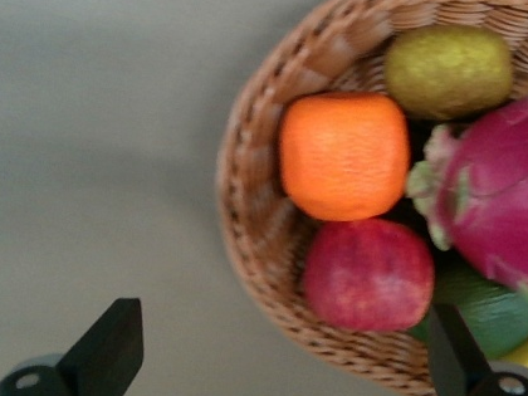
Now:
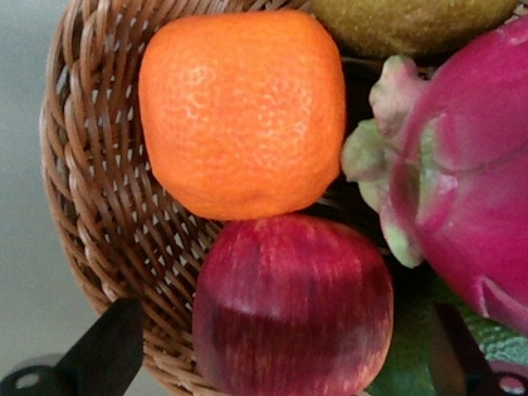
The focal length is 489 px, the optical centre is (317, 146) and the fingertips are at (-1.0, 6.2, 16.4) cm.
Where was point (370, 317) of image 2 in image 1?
[422, 280]
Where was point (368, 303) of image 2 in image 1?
[421, 272]
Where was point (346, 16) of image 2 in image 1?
[411, 100]
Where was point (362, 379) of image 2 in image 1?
[417, 316]
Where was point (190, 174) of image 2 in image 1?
[323, 194]
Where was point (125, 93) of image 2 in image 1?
[270, 136]
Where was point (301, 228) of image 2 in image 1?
[381, 226]
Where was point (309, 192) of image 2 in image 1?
[387, 205]
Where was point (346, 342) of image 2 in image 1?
[408, 295]
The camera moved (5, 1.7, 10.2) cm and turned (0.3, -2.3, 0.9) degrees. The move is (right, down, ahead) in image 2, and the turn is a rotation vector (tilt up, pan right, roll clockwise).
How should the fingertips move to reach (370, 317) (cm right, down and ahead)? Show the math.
In image 1: (422, 280)
Lens distortion: small
Without the rotation = (422, 280) rotated by (-0.3, 2.3, -0.9) degrees = (445, 282)
Shift in x = 445 - 370 = 75 px
Pixels from centre = 445 - 317 = 128 px
Depth = (focal length * move right - pixels from centre * move ahead) / shift = (489 * 5 - 128 * 10.2) / 75 = (2445 - 1305.6) / 75 = 1139.4 / 75 = 15.2 cm
Right of the camera = (x - centre x) * depth / focal length = (370 - 317) * 15.2 / 489 = 1.6 cm
Down from the camera = (y - centre y) * depth / focal length = (317 - 146) * 15.2 / 489 = 5.3 cm
From the fingertips = (right, down, depth) - fingertips = (1.6, 5.3, 15.2) - (-1.0, 6.2, 16.4) = (2.6, -0.9, -1.2) cm
Would the fingertips close on that exact spot? maybe
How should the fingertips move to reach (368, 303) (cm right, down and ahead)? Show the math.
In image 1: (421, 272)
Lens distortion: small
Without the rotation = (421, 272) rotated by (-0.3, 2.3, -0.9) degrees = (444, 274)
Shift in x = 444 - 368 = 76 px
Pixels from centre = 444 - 317 = 127 px
Depth = (focal length * move right - pixels from centre * move ahead) / shift = (489 * 5 - 127 * 10.2) / 76 = (2445 - 1295.4) / 76 = 1149.6 / 76 = 15.1 cm
Right of the camera = (x - centre x) * depth / focal length = (368 - 317) * 15.1 / 489 = 1.6 cm
Down from the camera = (y - centre y) * depth / focal length = (303 - 146) * 15.1 / 489 = 4.8 cm
From the fingertips = (right, down, depth) - fingertips = (1.6, 4.8, 15.1) - (-1.0, 6.2, 16.4) = (2.6, -1.4, -1.3) cm
Would the fingertips close on that exact spot? maybe
